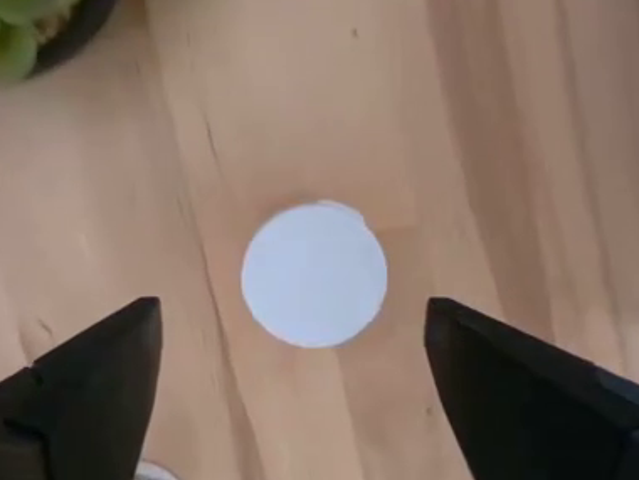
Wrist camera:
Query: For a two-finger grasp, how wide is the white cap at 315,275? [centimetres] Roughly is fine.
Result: 4
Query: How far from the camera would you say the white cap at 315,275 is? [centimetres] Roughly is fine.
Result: 17
